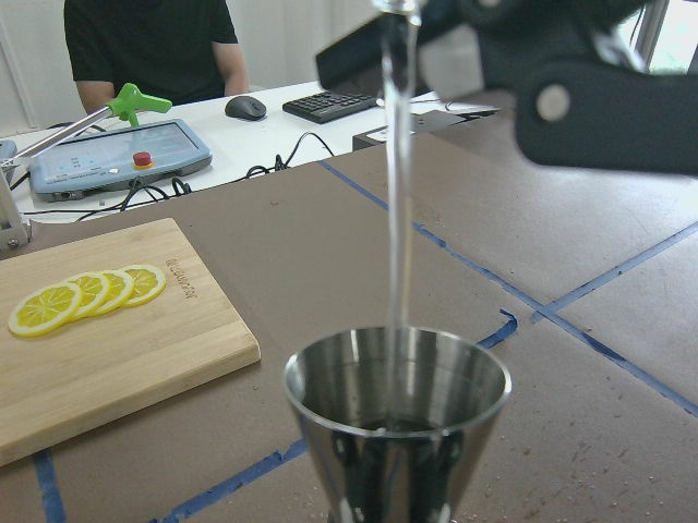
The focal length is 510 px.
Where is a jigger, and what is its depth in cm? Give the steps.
Location: (400, 469)
Endpoints: (299, 424), (492, 424)
Size in pixels = 492 − 299 = 193 px
Physical size ≈ 5.8 cm
Depth = focal length × physical size / size in pixels = 510 × 5.8 / 193 = 15.3 cm
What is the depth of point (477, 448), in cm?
15.3
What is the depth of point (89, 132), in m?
1.02
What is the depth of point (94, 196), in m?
0.86
